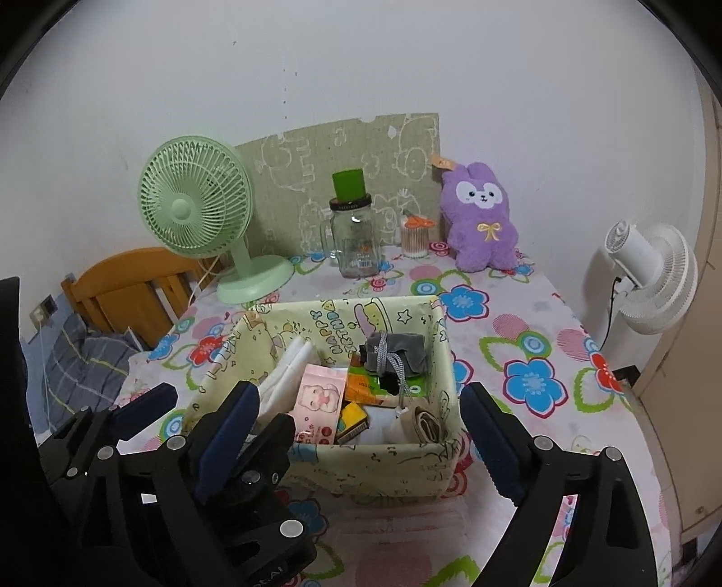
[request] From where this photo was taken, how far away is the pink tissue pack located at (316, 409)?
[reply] 8.8in
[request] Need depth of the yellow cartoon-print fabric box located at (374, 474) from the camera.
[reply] 6.2in
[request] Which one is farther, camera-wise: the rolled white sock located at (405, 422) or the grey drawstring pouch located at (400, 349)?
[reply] The grey drawstring pouch
